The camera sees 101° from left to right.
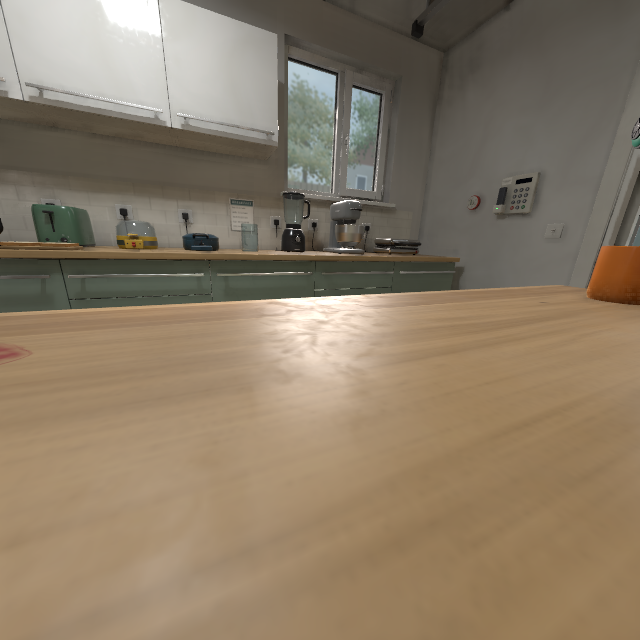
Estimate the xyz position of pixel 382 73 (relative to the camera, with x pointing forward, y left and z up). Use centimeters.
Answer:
(201.5, -48.0, 189.3)

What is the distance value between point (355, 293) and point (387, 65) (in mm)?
1761

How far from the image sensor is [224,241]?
6.069ft

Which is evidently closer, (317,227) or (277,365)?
(277,365)

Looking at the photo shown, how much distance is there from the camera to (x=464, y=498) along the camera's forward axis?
0.09 metres

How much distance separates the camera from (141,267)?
48.77 inches

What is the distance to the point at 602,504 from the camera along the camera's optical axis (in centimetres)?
8.7

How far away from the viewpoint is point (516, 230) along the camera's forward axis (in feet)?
5.68

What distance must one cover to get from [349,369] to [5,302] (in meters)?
1.61

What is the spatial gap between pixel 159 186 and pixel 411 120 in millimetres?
2001

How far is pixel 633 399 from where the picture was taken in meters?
0.15

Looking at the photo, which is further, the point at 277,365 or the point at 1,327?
the point at 1,327

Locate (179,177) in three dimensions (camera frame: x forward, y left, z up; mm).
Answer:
(1653, 885, 897)

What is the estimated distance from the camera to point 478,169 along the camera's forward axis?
75.98 inches

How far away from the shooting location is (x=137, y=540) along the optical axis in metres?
0.07

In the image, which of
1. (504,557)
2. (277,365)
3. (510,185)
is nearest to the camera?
(504,557)

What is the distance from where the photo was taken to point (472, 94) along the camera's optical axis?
75.82 inches

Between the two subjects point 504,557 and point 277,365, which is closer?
point 504,557

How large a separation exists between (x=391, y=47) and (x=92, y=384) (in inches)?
110.33

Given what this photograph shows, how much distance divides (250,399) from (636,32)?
2287 mm

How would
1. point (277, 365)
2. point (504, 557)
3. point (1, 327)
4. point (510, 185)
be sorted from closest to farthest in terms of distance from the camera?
point (504, 557) → point (277, 365) → point (1, 327) → point (510, 185)

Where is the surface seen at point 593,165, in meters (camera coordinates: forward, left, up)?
(1.372, -1.430, 0.808)

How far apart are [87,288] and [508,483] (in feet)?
5.14
